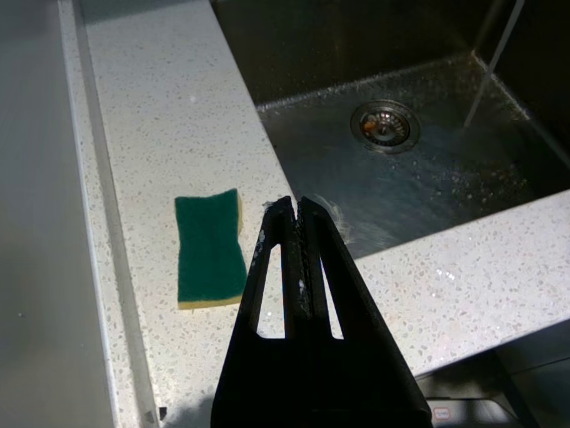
If you nudge a selection box from the green sponge to the round drain on this image using arrow keys, do you press left or right?
A) left B) right
B
Starting your eye at the green sponge in the image and moving it to the round drain, does your gaze move right or left?
A) right B) left
A
If rows were numbered upward starting from the bottom edge, which of the round drain or the green sponge would be in a higher-numbered row?
A) the round drain B) the green sponge
A
Judging sizes from this photo as if everything were the same distance away, would you overestimate or underestimate the size of the round drain relative to the green sponge?
A) underestimate B) overestimate
A
